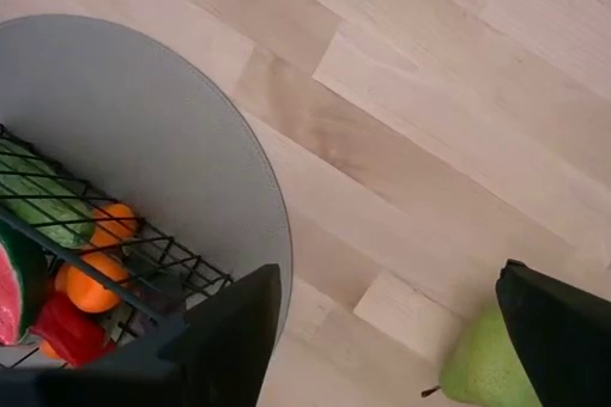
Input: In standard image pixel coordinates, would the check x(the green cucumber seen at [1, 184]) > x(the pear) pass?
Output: No
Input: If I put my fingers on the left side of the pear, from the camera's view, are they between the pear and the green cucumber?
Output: Yes
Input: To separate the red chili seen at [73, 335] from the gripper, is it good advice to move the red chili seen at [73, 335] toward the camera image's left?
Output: Yes
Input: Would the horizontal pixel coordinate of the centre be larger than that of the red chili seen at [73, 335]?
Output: Yes
